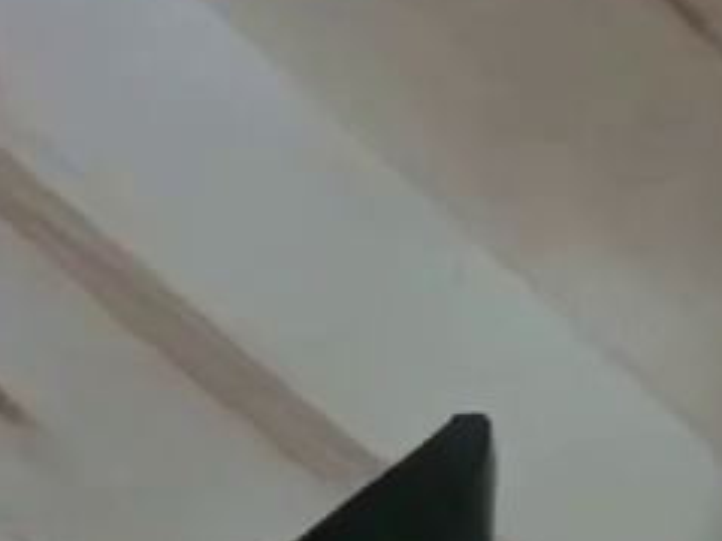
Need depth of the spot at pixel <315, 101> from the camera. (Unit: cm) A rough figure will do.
Looks like 15 centimetres.

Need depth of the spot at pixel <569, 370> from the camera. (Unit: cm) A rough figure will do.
Looks like 15 centimetres.

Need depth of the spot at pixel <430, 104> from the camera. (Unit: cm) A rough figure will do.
Looks like 14 centimetres.

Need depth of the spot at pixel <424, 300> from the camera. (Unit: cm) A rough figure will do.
Looks like 15 centimetres.

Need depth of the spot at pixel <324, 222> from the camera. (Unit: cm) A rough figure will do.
Looks like 15 centimetres.

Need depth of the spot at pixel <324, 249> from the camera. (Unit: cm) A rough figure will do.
Looks like 16 centimetres.

